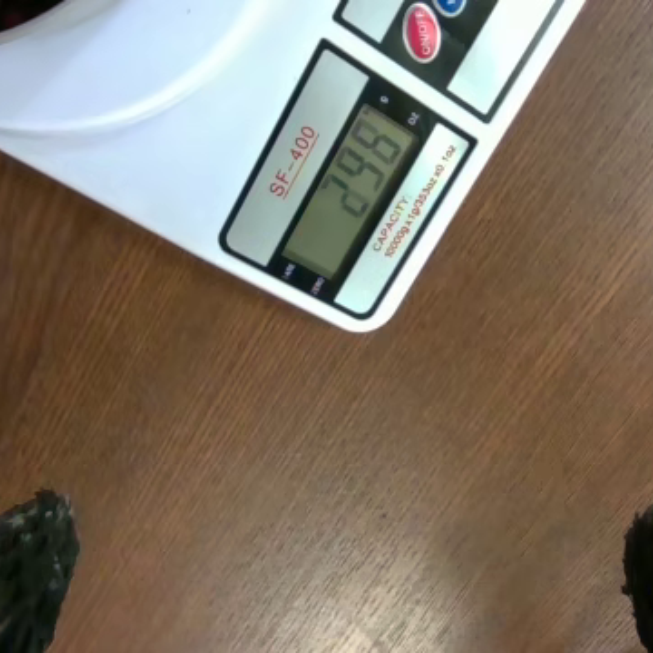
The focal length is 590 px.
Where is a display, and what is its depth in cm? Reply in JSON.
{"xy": [380, 142], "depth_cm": 17.8}
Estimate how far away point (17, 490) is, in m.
0.226
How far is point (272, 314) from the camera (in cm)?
21.1
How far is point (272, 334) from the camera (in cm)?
21.4
